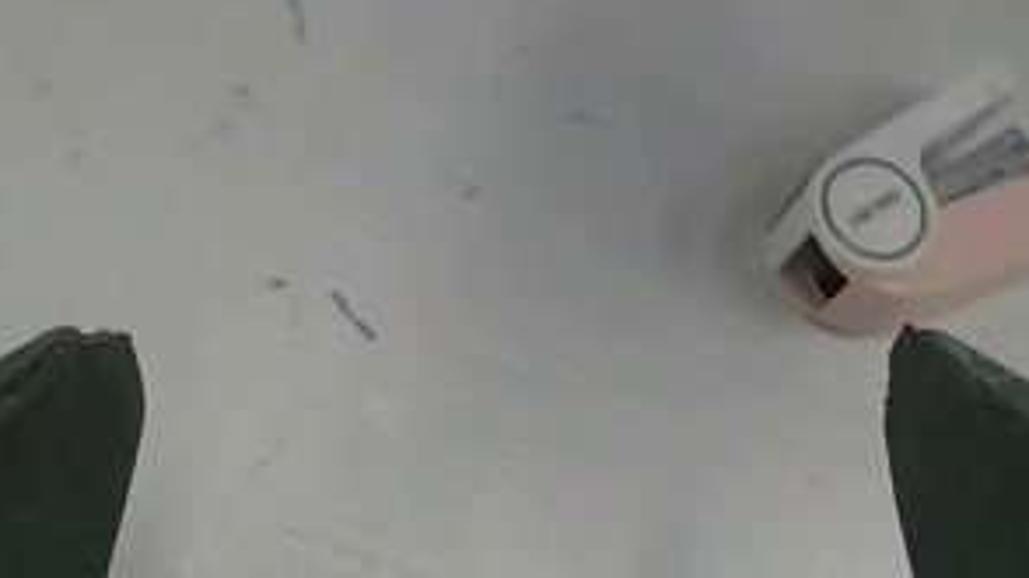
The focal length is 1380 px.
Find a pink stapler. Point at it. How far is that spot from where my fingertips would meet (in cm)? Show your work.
Where the fingertips would meet: at (502, 366), depth ~ 14.9 cm
Pink stapler: at (932, 211), depth ~ 25.8 cm
Forward = object depth - fingertip depth = 25.8 - 14.9 = 10.9 cm
Right of the fingertips ~ 8.1 cm
Down from the fingertips ~ -1.6 cm
Total distance = sqrt(forward**2 + right**2 + down**2) = sqrt(10.9**2 + 8.1**2 + (-1.6)**2) = 13.7 cm
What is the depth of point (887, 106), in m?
0.30
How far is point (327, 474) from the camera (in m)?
0.25
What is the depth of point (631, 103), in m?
0.29
